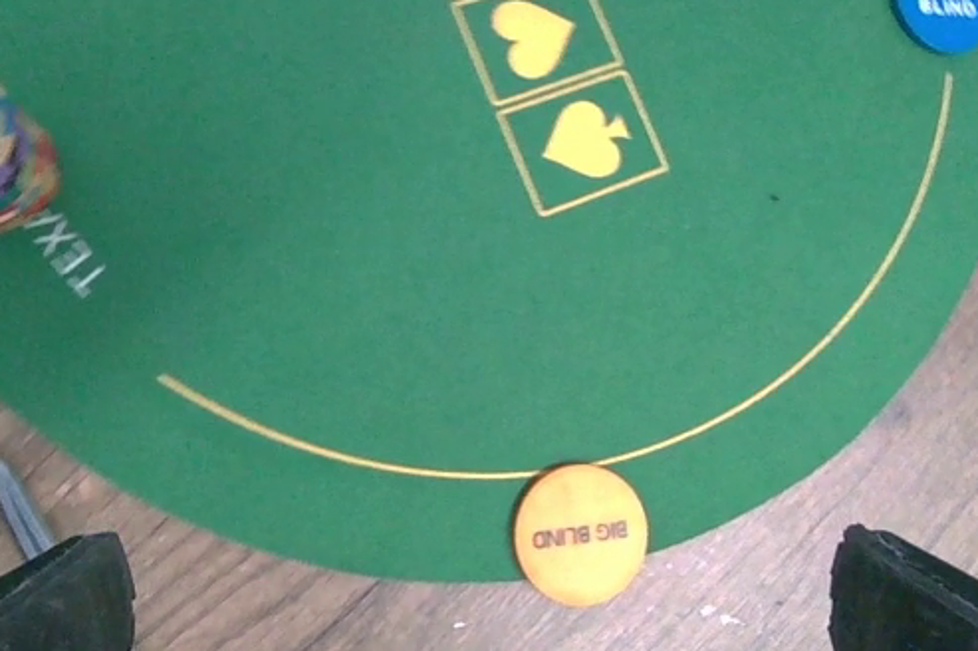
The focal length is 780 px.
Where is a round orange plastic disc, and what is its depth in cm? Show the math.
Position in the image: (580, 528)
Opposite edges: (581, 465), (581, 606)
Apparent span = 606 - 465 = 141 px
True span ≈ 4.8 cm
Depth = focal length × true span / apparent span = 780 × 4.8 / 141 = 26.6 cm
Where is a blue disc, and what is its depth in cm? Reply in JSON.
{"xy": [947, 6], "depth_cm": 33.3}
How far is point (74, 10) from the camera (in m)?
0.269
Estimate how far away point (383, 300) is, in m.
0.276
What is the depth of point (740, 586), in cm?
28.9
